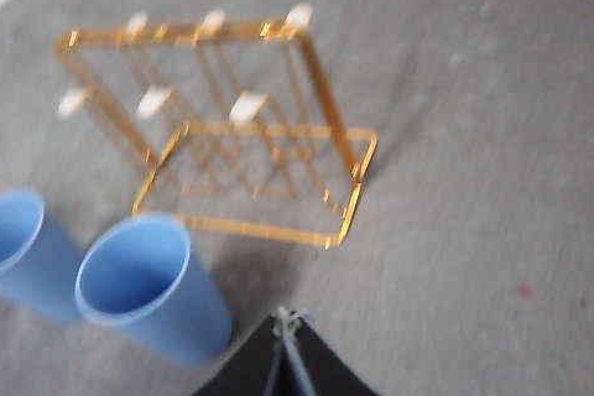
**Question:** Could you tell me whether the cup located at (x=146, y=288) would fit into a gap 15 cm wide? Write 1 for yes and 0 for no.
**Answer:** 1

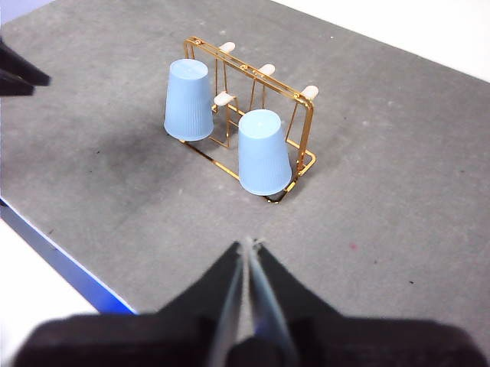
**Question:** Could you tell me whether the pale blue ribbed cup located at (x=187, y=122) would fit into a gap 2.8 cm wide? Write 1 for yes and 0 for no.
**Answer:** 0

